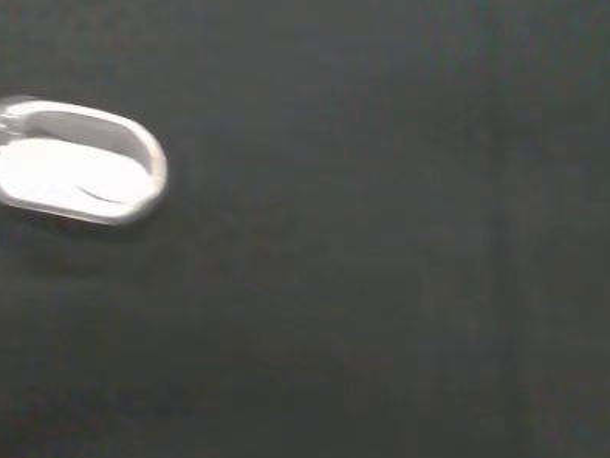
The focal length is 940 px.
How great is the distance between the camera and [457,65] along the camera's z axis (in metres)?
0.370

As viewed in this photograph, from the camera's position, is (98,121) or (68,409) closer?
(68,409)

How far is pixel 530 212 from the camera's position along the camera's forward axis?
1.126 ft

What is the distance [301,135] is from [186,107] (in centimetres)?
4.2

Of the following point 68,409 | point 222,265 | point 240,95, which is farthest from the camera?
point 240,95

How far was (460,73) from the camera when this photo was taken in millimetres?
369

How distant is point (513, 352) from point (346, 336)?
0.188 ft

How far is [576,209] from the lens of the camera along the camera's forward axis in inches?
13.68

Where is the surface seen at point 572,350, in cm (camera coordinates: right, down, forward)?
(9.1, 4.1, 31.9)

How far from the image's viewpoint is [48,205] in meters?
0.310

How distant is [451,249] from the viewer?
33.1 centimetres

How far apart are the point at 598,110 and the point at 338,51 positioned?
0.343ft

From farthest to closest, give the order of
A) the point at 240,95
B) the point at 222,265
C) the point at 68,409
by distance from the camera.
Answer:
the point at 240,95
the point at 222,265
the point at 68,409

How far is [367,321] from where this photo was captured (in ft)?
1.025

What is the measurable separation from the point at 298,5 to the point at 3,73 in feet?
0.371

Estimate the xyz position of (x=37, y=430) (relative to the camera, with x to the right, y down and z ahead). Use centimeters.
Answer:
(-7.8, 5.9, 27.9)

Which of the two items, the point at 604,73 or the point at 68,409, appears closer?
the point at 68,409

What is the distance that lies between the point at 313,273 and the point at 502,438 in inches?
3.22

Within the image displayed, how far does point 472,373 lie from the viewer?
0.309 meters

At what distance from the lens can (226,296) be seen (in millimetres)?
309

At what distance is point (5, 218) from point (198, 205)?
62 mm

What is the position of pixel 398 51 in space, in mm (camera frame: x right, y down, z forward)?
(36, -69, 369)

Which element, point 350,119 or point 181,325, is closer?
point 181,325
